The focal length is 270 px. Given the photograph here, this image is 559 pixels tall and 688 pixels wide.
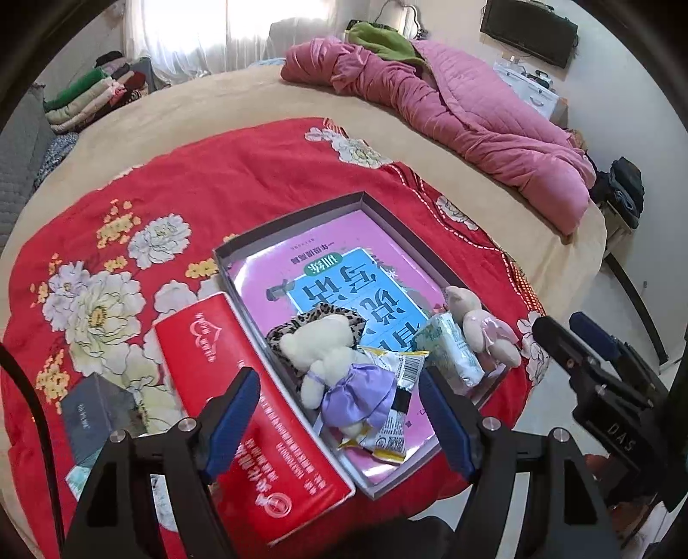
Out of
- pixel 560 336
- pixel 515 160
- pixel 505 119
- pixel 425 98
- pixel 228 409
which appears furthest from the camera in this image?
pixel 425 98

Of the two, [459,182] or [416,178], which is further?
[459,182]

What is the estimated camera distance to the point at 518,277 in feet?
1.091

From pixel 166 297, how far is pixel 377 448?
28.2 cm

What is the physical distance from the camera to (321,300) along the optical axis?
0.949 ft

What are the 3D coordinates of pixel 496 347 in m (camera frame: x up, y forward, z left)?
(-0.042, 0.203, -0.138)

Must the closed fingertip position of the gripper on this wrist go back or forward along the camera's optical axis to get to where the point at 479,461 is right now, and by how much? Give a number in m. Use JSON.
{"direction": "back", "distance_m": 0.070}

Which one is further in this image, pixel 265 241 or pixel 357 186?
pixel 357 186

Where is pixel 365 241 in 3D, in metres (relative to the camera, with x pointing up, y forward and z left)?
(0.079, 0.343, -0.032)

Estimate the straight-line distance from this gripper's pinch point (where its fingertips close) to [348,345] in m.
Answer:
0.084

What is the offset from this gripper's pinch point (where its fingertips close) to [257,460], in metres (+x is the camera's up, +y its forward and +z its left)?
(-0.063, 0.004, 0.051)

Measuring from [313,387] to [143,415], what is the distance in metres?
0.195

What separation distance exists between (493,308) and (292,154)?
41.4 centimetres

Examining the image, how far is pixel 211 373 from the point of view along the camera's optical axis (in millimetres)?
158

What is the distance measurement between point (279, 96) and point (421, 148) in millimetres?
542

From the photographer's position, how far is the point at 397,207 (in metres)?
0.386

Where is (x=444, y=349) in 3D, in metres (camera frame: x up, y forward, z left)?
(-0.044, 0.224, -0.093)

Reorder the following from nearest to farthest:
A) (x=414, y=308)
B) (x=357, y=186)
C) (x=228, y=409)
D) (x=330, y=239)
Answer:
(x=228, y=409) → (x=414, y=308) → (x=330, y=239) → (x=357, y=186)

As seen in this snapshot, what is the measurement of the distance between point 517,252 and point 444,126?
1.304 ft

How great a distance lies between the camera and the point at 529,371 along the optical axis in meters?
0.275

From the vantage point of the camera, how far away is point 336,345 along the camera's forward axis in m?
0.208

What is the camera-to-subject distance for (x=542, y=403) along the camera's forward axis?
0.690 m

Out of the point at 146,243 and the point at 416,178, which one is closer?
the point at 146,243

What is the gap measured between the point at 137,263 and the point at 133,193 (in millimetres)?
193

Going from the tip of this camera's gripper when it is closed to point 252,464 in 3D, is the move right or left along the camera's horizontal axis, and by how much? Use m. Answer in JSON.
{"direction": "left", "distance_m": 0.054}

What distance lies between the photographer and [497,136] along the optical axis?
1.512 feet

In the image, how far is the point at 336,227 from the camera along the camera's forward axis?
34.8 centimetres
